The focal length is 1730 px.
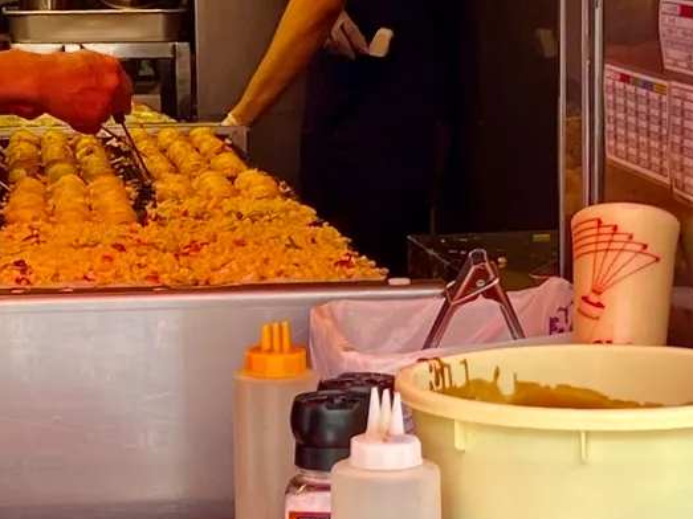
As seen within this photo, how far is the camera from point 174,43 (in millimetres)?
5939

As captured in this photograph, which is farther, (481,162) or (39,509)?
(481,162)

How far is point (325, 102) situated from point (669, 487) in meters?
3.42

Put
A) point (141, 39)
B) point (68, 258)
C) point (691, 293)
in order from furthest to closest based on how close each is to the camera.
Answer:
point (141, 39), point (68, 258), point (691, 293)

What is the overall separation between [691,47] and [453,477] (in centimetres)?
49

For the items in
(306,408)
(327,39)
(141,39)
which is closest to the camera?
(306,408)

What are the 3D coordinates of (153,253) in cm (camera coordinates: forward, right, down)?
(230, -26, -1)

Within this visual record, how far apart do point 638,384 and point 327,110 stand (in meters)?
3.17

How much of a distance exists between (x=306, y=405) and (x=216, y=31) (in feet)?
15.3

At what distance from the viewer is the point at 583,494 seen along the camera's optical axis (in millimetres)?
1131

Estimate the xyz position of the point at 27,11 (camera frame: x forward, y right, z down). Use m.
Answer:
(5.83, -1.08, -0.84)

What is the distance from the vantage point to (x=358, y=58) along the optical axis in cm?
438

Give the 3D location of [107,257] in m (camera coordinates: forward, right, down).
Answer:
(2.24, -0.31, 0.00)

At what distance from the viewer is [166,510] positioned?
6.30 ft

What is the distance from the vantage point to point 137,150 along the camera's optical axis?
365 centimetres

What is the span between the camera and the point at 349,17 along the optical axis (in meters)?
4.33

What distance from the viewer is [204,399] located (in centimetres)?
194

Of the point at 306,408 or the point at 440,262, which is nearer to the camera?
the point at 306,408

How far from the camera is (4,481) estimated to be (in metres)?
1.89

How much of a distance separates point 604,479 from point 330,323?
2.08 ft

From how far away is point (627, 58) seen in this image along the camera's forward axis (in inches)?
65.4

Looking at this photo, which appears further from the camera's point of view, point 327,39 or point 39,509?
point 327,39

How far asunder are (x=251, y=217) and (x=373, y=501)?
5.61ft
